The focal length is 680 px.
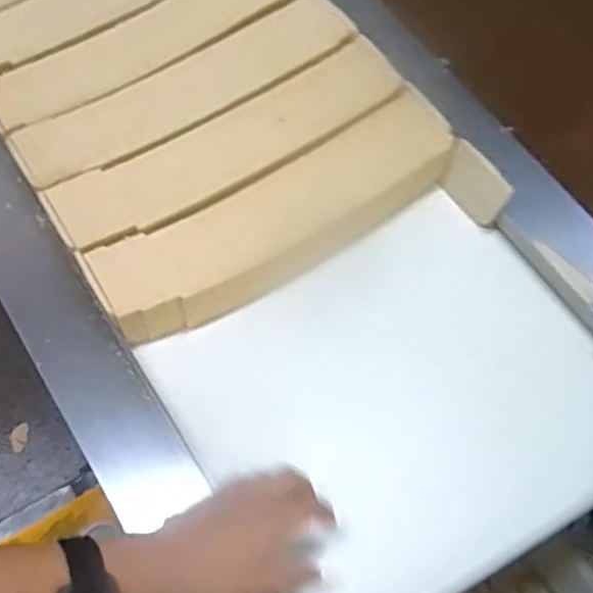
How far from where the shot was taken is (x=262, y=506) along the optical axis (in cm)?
44.9

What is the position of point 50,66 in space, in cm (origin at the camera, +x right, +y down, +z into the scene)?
(-25.7, -23.5, 71.1)

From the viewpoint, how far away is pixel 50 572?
14.47 inches

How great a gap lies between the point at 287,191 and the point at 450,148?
16.7 centimetres

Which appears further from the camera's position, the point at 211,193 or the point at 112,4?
the point at 112,4

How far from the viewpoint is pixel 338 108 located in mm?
702

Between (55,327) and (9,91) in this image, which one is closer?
(55,327)

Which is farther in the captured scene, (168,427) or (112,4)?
(112,4)

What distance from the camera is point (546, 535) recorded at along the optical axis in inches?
23.66

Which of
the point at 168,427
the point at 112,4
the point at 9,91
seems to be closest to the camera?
the point at 168,427

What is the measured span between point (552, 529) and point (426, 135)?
1.243ft

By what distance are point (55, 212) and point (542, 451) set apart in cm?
49.6

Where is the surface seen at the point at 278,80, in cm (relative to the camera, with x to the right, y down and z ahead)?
(-2.3, -21.1, 71.2)

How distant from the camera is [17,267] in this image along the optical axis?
0.641 meters

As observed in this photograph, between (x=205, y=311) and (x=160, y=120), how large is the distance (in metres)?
0.196

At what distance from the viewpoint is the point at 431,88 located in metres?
0.829

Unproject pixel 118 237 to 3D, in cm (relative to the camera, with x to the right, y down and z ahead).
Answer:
(-16.4, -5.3, 61.8)

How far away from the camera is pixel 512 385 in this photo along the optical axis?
66.7cm

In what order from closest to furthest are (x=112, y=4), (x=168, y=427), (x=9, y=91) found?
(x=168, y=427) < (x=9, y=91) < (x=112, y=4)

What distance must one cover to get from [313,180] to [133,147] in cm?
17.7

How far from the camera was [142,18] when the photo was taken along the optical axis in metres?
0.752

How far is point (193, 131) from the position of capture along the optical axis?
67.9cm

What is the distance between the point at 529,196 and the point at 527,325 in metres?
0.142
